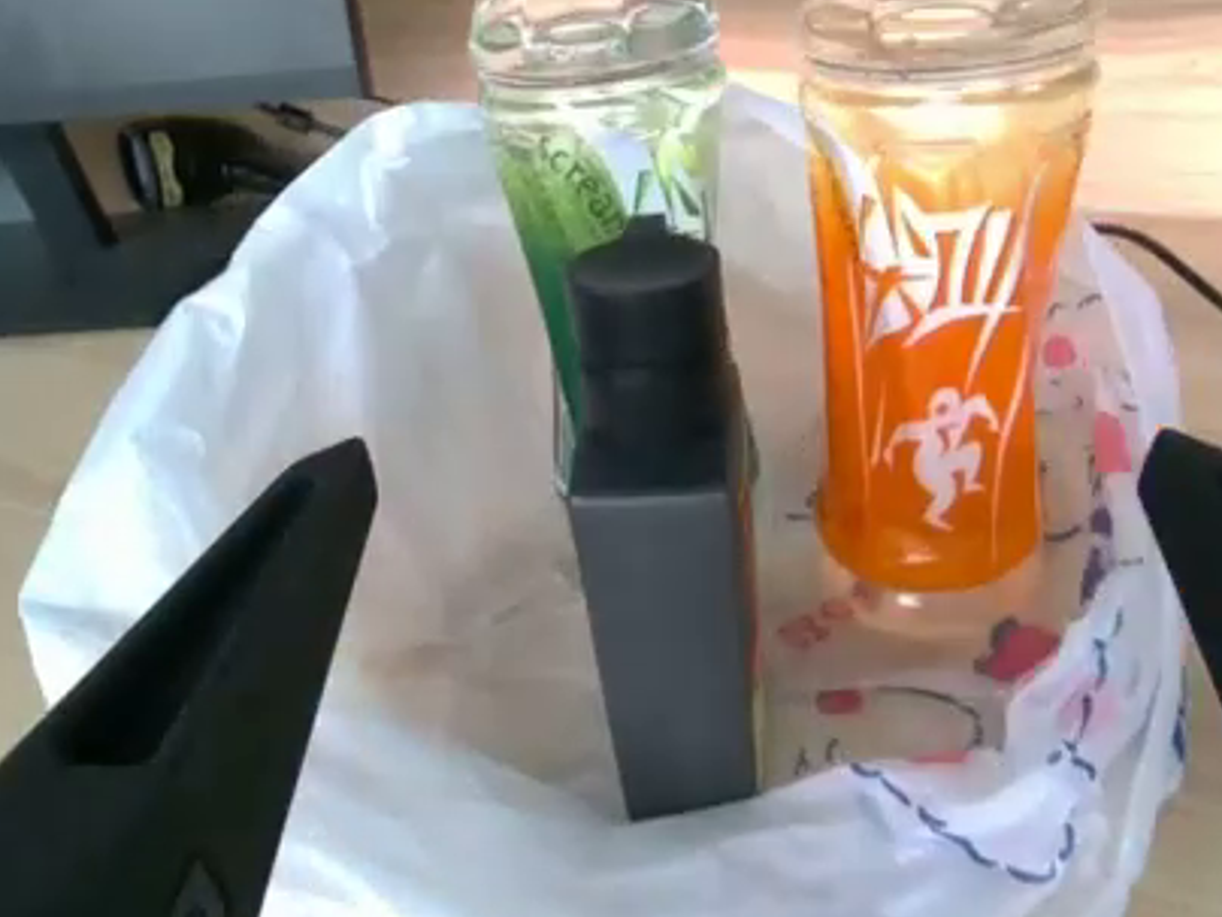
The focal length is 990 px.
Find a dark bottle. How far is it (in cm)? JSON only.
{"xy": [657, 476], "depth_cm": 18.2}
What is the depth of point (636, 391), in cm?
18.6
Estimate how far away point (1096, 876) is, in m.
0.196
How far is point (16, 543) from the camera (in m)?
0.399
